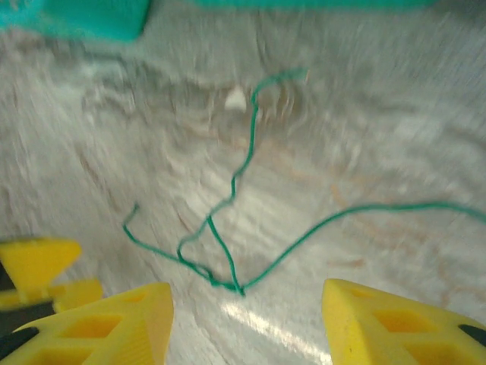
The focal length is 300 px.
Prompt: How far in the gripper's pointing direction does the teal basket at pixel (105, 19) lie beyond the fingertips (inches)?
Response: 9.3 inches ahead.

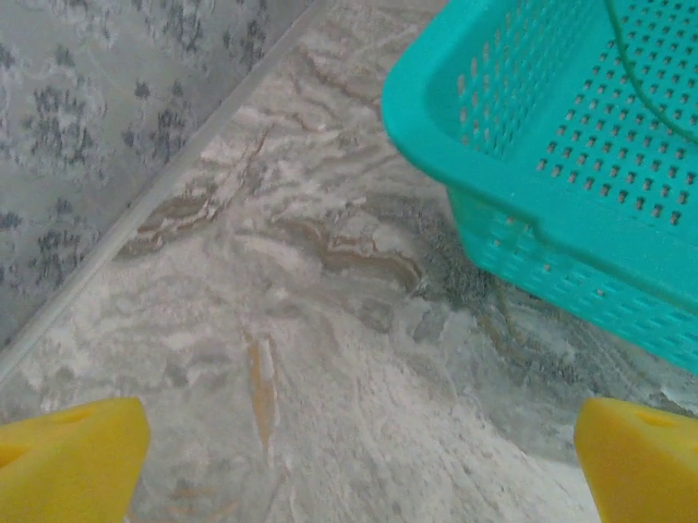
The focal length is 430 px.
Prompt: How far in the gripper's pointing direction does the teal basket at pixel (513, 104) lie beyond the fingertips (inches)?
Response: 6.2 inches ahead.

